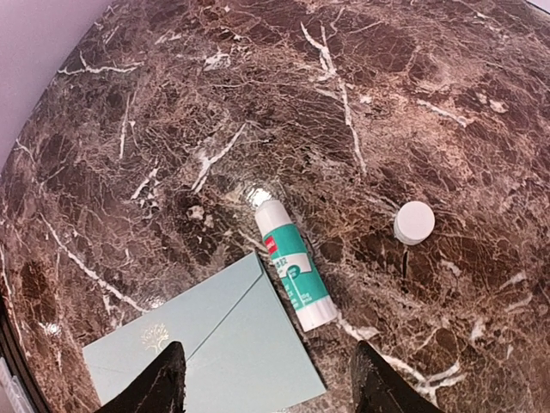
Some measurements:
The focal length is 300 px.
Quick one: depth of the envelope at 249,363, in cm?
approximately 18.7 cm
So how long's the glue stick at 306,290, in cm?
approximately 8.5 cm
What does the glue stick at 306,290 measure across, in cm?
approximately 2.1 cm
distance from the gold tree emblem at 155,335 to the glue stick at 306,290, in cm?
approximately 13.7 cm
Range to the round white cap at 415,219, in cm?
approximately 15.7 cm
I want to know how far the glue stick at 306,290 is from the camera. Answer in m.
approximately 0.167 m
